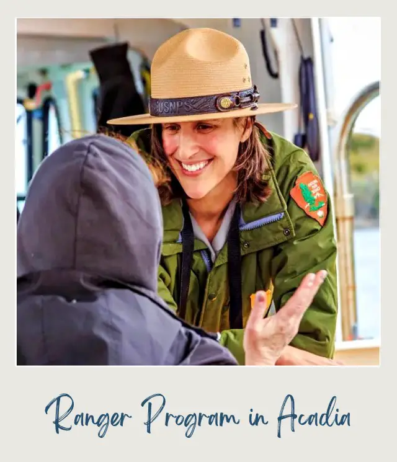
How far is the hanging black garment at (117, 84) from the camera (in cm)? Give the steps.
Opposite edges: (115, 43), (126, 137)
Physical span ≈ 35.7 cm
Span in the image = √((126 − 115)² + (137 − 43)²) = 95 px
Focal length ≈ 810 px
Distance = focal length × physical span / span in the image = 810 × 35.7 / 95 = 304.4 cm
